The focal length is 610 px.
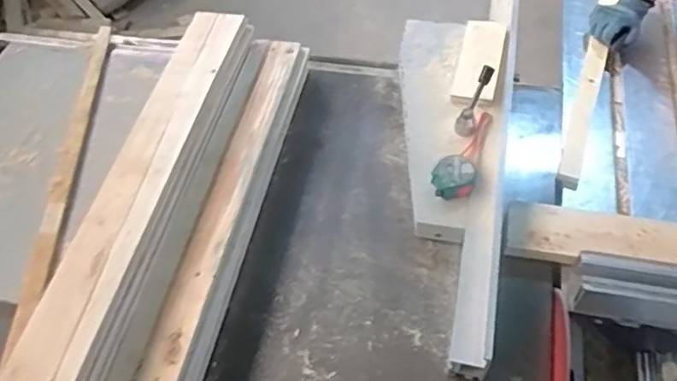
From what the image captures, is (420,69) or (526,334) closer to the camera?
(526,334)

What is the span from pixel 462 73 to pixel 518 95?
0.127m

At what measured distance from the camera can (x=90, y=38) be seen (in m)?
1.057

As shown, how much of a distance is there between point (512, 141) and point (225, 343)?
1.903ft

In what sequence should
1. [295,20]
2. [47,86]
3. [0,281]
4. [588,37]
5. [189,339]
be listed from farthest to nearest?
[295,20] → [588,37] → [47,86] → [0,281] → [189,339]

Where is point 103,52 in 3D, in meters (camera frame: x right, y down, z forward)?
(-0.395, -0.232, 1.032)

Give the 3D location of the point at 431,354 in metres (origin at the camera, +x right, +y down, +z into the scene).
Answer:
(0.124, 0.219, 0.816)

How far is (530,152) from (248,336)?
1.823ft

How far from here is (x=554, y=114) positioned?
108.1 cm

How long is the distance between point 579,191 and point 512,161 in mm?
114

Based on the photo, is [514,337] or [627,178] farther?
[627,178]

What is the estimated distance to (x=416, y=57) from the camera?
42.55 inches

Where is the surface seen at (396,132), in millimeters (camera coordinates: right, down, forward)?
(98, -98, 1042)

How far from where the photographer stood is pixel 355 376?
79.7 centimetres

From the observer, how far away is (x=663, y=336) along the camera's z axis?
88.8 cm

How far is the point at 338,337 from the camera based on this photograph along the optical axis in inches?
32.54

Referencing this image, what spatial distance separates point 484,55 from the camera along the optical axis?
41.86 inches

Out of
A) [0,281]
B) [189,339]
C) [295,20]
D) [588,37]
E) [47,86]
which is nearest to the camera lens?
[189,339]

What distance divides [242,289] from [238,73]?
1.141 feet

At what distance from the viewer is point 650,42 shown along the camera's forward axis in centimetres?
117.3

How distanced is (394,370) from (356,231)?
0.733 ft

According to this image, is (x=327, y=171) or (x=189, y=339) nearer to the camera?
(x=189, y=339)

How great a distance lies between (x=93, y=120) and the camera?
969mm
